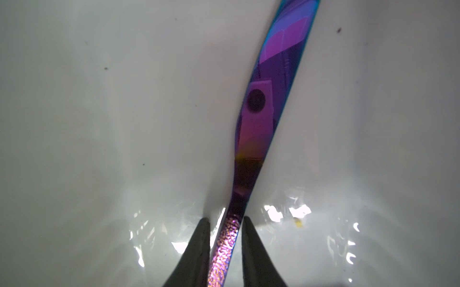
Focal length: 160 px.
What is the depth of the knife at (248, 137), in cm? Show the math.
Real size ≈ 1.9 cm
Endpoints: (235, 133), (269, 145)
Size in pixels = sqrt((269 - 235)^2 + (145 - 133)^2) = 36 px
Distance from the camera = focal length * real size / size in pixels = 160 * 1.9 / 36 = 8.4 cm
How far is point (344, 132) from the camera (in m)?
0.08
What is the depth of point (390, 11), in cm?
6.6
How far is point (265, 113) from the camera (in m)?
0.08
